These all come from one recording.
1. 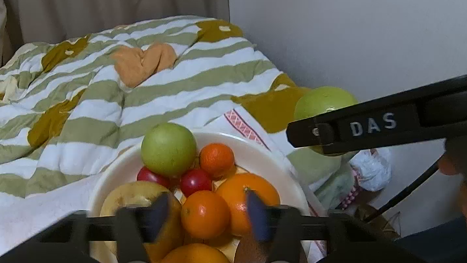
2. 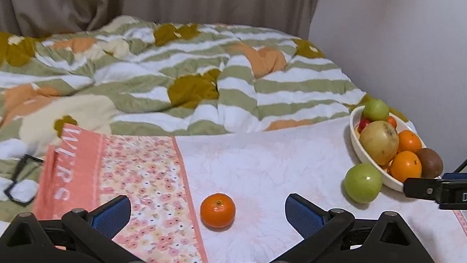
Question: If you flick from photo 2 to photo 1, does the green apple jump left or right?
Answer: Left.

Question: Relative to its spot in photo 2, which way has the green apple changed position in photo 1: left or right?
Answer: Left.

